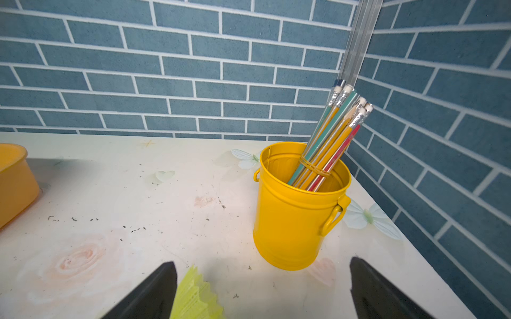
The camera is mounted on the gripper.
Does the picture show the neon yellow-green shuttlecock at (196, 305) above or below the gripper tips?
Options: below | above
below
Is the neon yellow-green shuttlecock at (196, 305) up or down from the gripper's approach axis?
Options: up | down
down
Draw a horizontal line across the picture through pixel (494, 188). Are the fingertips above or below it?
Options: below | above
below
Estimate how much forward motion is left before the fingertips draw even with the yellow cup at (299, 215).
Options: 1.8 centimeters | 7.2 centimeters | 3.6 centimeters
7.2 centimeters
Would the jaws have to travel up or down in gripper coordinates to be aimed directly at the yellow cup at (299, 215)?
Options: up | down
down
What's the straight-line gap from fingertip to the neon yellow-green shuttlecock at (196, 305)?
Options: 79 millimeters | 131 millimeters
131 millimeters
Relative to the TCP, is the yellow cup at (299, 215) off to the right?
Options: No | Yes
Yes
